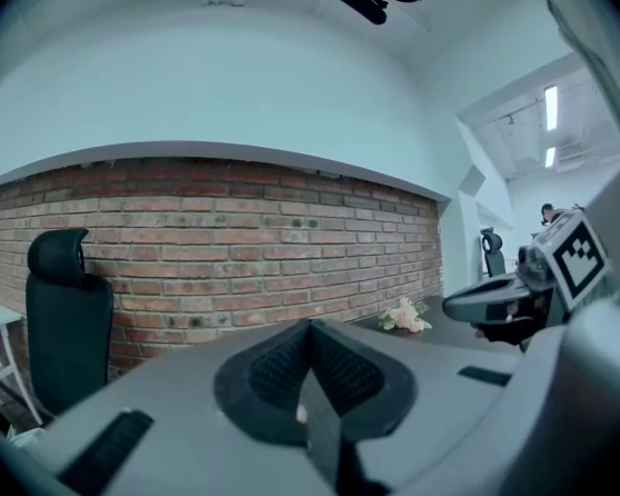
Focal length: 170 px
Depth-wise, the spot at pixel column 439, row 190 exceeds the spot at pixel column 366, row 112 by 8.3 in.
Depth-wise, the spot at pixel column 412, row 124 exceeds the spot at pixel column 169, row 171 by 15.0 in.
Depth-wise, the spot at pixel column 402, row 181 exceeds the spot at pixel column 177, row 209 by 10.6 in.
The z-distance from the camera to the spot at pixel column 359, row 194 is 30.8 in.
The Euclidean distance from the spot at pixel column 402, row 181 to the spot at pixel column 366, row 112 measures 15.8 in.
